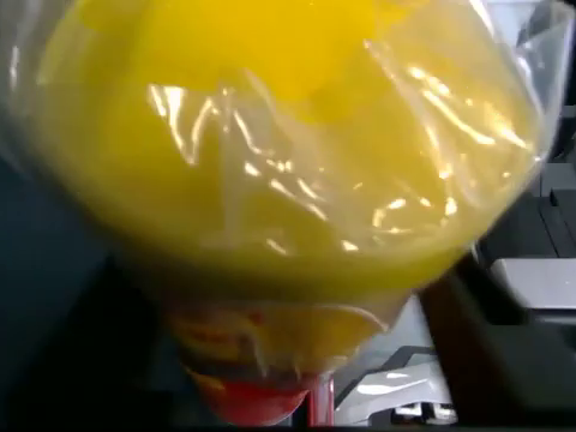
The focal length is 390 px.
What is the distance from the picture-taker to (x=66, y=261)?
0.24 meters

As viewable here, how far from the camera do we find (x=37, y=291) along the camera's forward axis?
0.23 m

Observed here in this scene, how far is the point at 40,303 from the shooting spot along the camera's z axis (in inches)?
8.98

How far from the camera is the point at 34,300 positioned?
0.749ft

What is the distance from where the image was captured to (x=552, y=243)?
431 mm

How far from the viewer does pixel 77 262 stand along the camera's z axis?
0.813 feet
